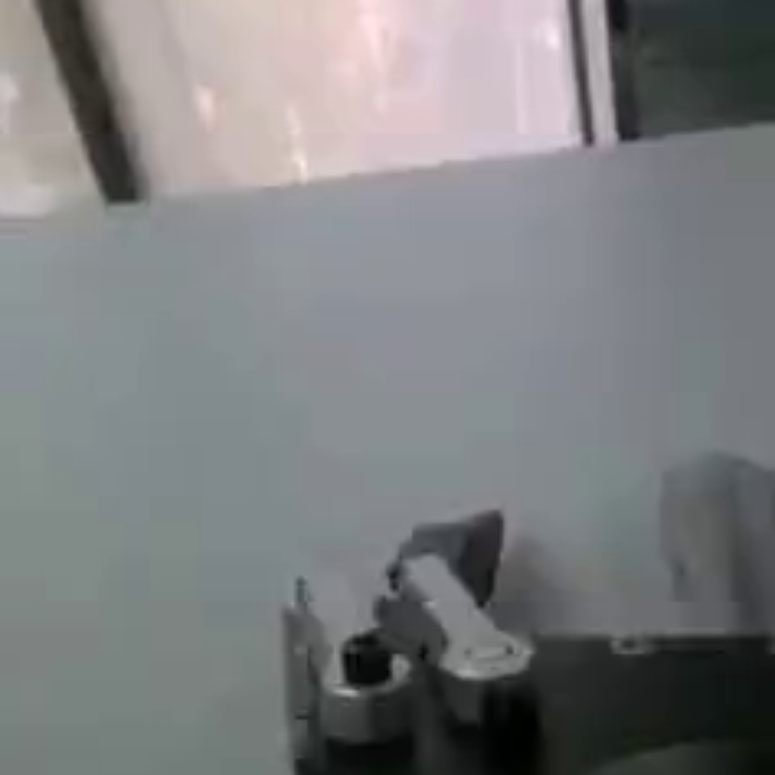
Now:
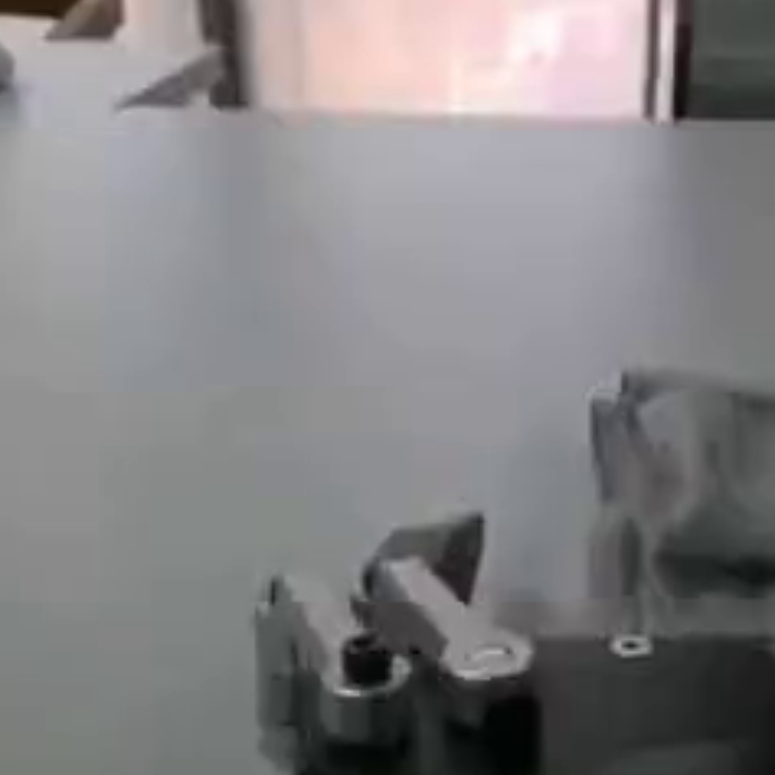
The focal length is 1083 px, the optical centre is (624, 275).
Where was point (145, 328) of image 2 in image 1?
out of view
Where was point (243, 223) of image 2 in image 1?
out of view
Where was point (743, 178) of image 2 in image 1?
out of view
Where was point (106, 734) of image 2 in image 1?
out of view
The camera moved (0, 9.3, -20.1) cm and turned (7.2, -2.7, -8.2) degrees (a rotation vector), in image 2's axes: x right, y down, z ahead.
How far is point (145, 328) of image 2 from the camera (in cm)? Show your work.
Match in image 1: out of view, so can't triangulate
Estimated depth ≈ 34.7 cm
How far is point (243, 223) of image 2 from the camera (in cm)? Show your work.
Match in image 1: out of view, so can't triangulate
Estimated depth ≈ 44.0 cm
